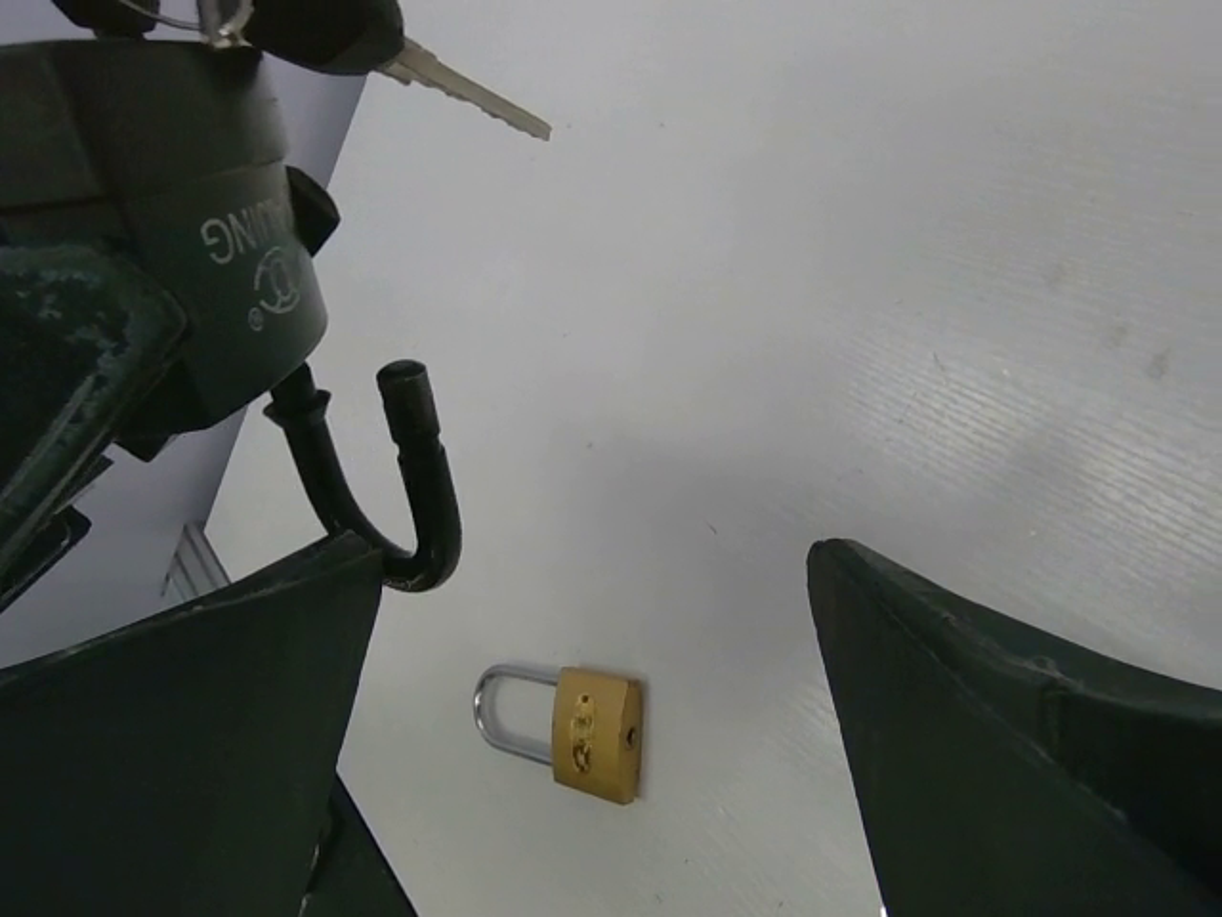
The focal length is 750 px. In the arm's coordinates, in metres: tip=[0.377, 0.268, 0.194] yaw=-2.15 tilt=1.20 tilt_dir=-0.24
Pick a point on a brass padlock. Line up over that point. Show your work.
Brass padlock: at (596, 730)
Where the gripper would land: (912, 575)
Offset right in the picture ≈ -0.147 m
Offset up in the picture ≈ -0.069 m
Picture right, in the arm's axes = (cos(yaw), sin(yaw)) = (cos(-2.15), sin(-2.15)) = (-0.547, -0.837)
Picture up, in the arm's axes = (-sin(yaw), cos(yaw)) = (0.837, -0.547)
Move = offset right × picture right + offset up × picture up = -0.147 × (-0.547, -0.837) + (-0.069) × (0.837, -0.547) = (0.023, 0.161) m
New position = tip + move = (0.377, 0.268) + (0.023, 0.161) = (0.400, 0.429) m
Distance to move = √(0.023² + 0.161²) = 0.163 m
Lined up before moving (within 0.02 m)? 0.163 ≥ 0.02, so no
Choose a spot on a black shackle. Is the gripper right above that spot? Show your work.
Black shackle: at (384, 505)
Where the gripper would land: (912, 575)
Offset right in the picture ≈ -0.361 m
Offset up in the picture ≈ 0.058 m
Picture right, in the arm's axes = (cos(yaw), sin(yaw)) = (cos(-2.15), sin(-2.15)) = (-0.547, -0.837)
Picture up, in the arm's axes = (-sin(yaw), cos(yaw)) = (0.837, -0.547)
Move = offset right × picture right + offset up × picture up = -0.361 × (-0.547, -0.837) + 0.058 × (0.837, -0.547) = (0.246, 0.270) m
New position = tip + move = (0.377, 0.268) + (0.246, 0.270) = (0.623, 0.538) m
Distance to move = √(0.246² + 0.270²) = 0.365 m
Lined up (within 0.02 m)? 0.365 ≥ 0.02, so no
